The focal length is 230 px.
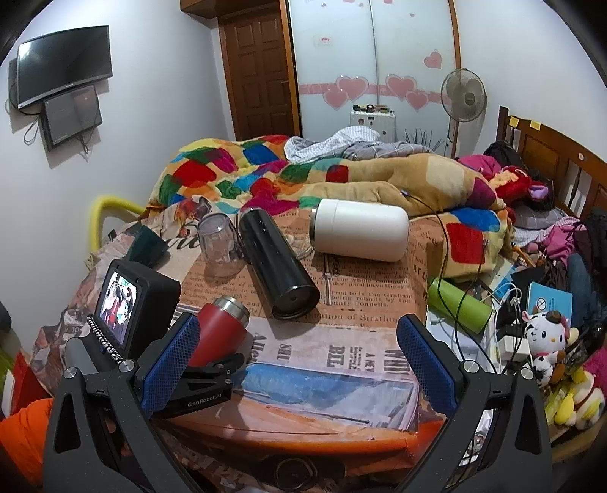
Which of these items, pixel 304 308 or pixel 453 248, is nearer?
pixel 304 308

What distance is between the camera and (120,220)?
49.80 inches

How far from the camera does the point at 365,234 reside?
31.1 cm

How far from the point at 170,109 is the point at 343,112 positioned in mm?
1568

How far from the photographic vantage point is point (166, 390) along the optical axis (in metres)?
0.074

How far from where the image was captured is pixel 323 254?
380mm

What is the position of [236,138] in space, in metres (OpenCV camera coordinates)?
(-0.786, -1.486, 2.772)

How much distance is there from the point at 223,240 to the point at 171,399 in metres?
0.251

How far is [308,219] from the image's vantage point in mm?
587

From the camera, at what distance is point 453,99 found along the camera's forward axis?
1107mm

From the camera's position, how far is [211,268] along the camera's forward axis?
0.365 m

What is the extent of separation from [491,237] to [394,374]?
523 millimetres

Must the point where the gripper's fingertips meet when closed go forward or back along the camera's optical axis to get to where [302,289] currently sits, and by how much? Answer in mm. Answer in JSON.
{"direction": "forward", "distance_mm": 136}

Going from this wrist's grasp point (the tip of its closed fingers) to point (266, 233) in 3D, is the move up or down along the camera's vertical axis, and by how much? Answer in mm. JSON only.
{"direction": "up", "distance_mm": 62}

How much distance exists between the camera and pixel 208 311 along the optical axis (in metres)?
0.240

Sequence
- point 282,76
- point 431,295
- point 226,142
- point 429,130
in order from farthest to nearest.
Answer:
point 282,76 > point 429,130 > point 226,142 > point 431,295

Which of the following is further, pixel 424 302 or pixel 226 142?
pixel 226 142

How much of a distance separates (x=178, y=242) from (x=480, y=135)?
2115mm

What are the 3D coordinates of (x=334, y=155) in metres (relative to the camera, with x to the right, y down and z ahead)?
(0.144, -0.364, 0.835)

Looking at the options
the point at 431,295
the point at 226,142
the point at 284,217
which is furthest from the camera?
the point at 226,142

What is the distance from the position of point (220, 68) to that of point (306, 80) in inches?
52.77

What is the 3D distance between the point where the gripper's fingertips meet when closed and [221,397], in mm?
112

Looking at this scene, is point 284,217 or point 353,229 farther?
point 284,217

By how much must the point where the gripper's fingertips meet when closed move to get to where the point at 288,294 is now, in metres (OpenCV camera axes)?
(-0.009, 0.012, 0.131)

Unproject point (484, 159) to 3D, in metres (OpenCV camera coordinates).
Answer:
(1.055, -0.513, 0.921)

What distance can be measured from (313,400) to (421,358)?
175 millimetres

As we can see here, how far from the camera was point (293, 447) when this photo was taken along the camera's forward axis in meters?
0.177
